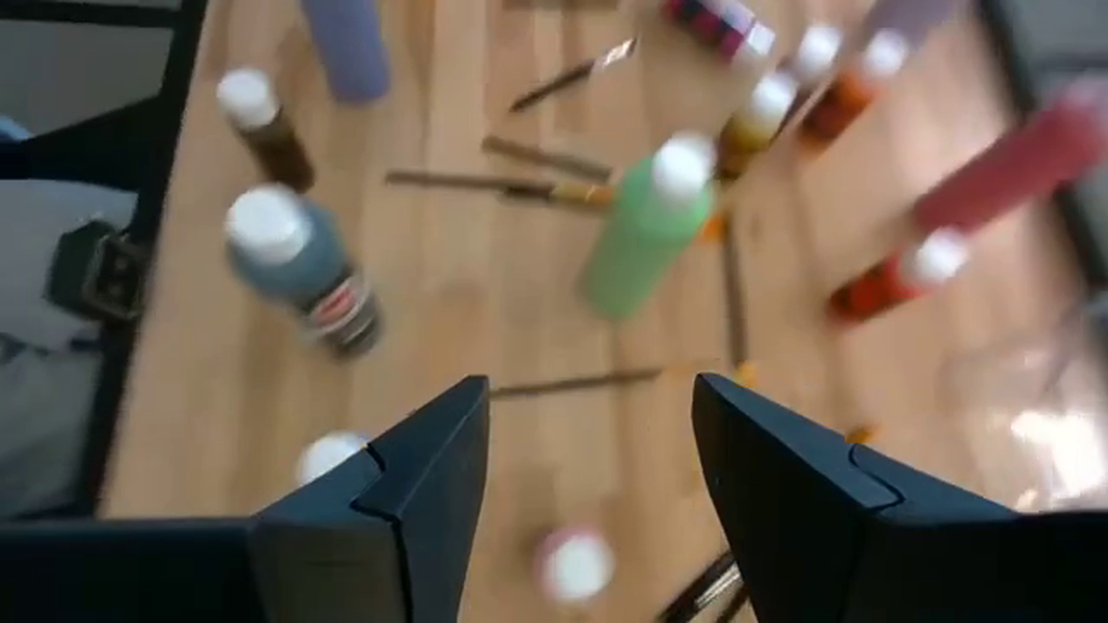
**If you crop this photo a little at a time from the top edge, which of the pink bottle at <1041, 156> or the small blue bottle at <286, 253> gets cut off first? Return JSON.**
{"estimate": "the pink bottle"}

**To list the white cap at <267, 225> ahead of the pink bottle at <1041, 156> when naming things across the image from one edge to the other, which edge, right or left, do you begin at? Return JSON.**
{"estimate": "left"}

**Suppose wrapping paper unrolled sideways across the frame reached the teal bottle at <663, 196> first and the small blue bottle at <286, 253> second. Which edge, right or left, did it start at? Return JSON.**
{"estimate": "right"}

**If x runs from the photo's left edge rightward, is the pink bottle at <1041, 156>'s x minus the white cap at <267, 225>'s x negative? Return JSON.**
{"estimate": "no"}

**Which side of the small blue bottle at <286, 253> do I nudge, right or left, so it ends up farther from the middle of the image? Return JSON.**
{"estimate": "right"}

